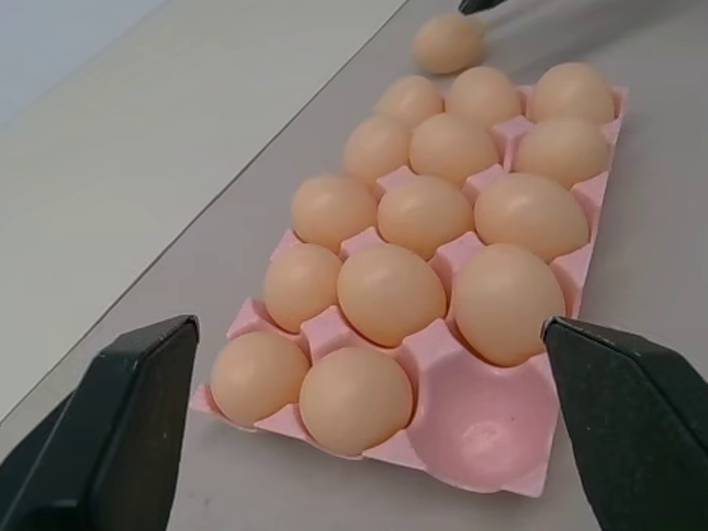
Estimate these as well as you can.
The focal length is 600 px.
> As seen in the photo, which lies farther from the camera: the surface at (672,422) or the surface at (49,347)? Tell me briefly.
The surface at (49,347) is further.
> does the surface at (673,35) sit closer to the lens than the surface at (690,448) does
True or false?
false
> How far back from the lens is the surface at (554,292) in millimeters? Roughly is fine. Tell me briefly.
Depth: 217 millimeters.
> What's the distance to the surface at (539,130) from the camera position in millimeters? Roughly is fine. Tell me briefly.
Estimated at 274 millimeters.
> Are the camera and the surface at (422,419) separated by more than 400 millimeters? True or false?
false
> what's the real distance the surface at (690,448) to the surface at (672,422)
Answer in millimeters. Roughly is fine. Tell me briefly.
It's about 4 millimeters.
